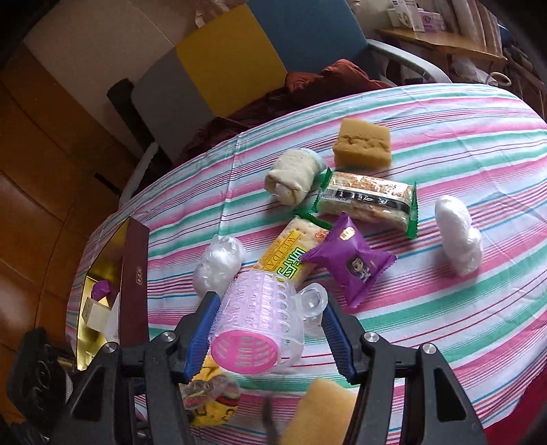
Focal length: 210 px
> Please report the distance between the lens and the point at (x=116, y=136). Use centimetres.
113.3 cm
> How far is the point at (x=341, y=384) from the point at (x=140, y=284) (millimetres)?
315 mm
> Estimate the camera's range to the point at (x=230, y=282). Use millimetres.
215 mm
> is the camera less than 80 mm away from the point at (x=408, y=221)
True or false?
false
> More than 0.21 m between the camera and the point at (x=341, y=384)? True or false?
false
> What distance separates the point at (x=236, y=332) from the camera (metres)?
0.083 m
